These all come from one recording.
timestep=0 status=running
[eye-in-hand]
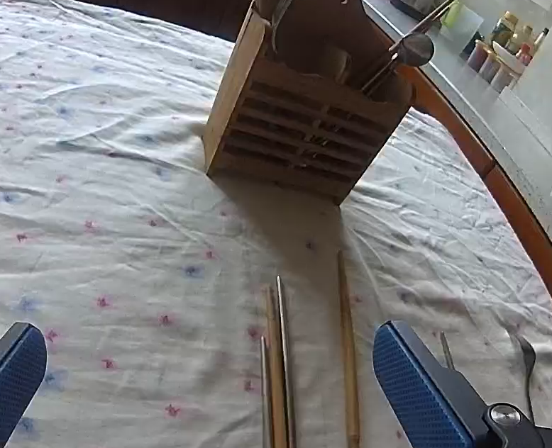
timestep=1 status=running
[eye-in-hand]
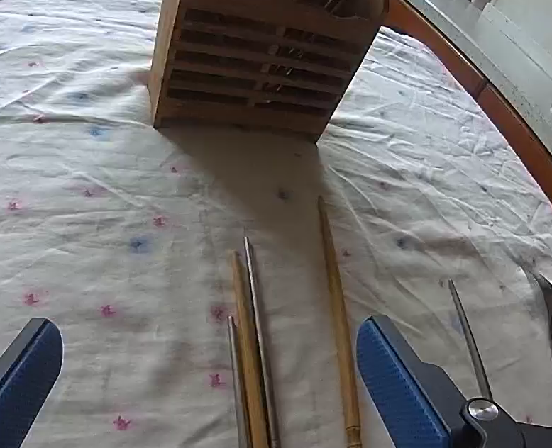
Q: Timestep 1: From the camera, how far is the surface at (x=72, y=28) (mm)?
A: Maybe 354mm.
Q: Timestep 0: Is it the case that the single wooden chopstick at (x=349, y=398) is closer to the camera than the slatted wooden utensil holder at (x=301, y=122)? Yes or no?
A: yes
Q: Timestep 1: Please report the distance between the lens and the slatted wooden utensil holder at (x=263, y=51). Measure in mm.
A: Somewhere near 285mm.
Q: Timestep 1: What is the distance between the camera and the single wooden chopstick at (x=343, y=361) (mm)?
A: Maybe 238mm.
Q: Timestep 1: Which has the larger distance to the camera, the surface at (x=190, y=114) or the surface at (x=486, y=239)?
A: The surface at (x=486, y=239) lies farther out.
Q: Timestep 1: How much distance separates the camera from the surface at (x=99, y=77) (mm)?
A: That's 318mm.
